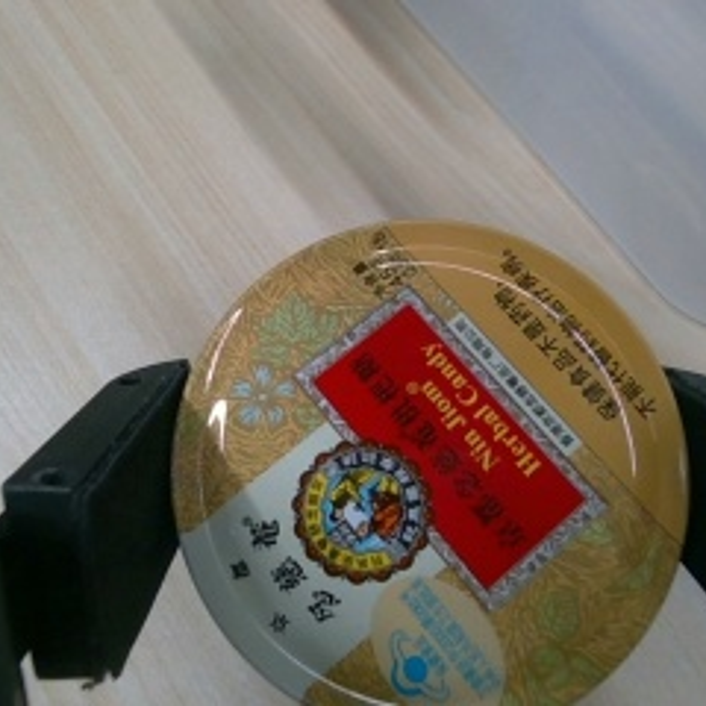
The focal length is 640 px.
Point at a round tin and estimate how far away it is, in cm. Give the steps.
Pixel: (430, 495)
Opposite edges: (175, 461), (683, 461)
Apparent size = 683 − 175 = 508 px
True size ≈ 6.5 cm
Distance from the camera = focal length × true size ÷ apparent size = 640 × 6.5 ÷ 508 = 8.2 cm
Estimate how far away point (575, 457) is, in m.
0.080
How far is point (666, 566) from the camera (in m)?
0.078
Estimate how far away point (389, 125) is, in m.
0.182
